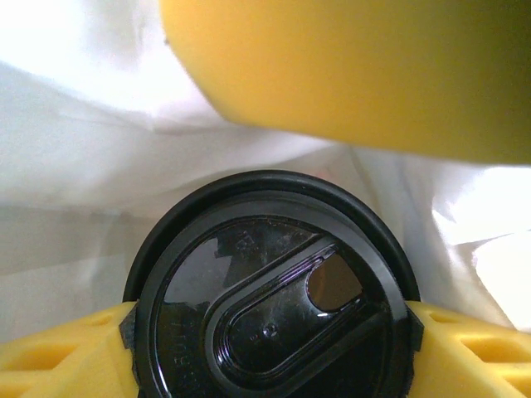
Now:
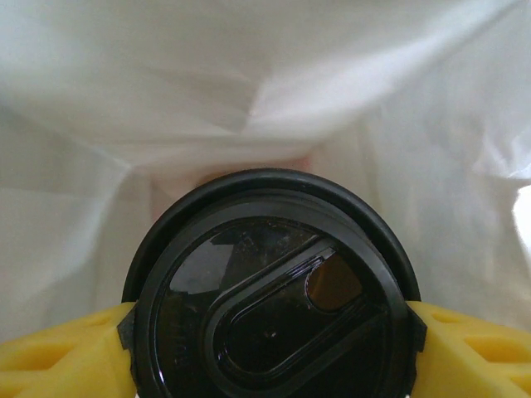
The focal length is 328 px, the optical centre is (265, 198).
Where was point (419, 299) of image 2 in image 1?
on the gripper
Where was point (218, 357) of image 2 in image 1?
moved
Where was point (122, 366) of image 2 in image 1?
on the gripper
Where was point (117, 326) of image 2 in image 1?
on the gripper
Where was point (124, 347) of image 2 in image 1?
on the gripper
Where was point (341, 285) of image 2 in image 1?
moved
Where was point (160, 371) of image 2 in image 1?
moved
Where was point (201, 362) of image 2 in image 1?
moved
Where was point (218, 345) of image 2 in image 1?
moved
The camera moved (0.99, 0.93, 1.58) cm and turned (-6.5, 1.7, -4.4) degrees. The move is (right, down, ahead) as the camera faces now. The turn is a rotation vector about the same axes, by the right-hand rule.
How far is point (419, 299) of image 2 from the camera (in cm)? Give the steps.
Same point in image 1: it moves with the camera, so can't triangulate
Depth ≈ 9.4 cm
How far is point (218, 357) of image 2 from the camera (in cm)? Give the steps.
Same point in image 1: it moved, so can't triangulate
Depth ≈ 8.3 cm
